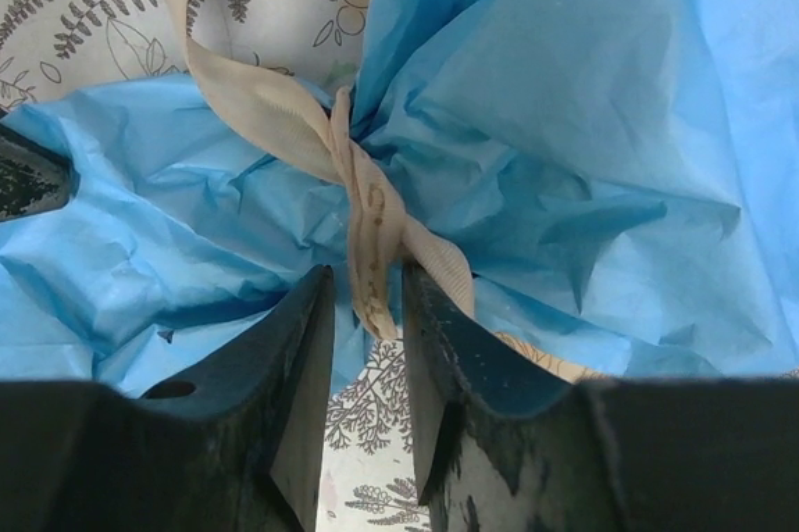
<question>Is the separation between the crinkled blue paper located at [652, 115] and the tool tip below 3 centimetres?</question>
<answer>No</answer>
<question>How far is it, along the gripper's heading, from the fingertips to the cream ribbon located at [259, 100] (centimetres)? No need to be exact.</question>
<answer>The axial distance from the jaws to the cream ribbon located at [259, 100] is 3 centimetres.</answer>
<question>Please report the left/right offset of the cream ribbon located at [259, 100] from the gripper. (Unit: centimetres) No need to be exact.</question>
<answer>The arm's lateral step to align the jaws with the cream ribbon located at [259, 100] is 3 centimetres left.</answer>
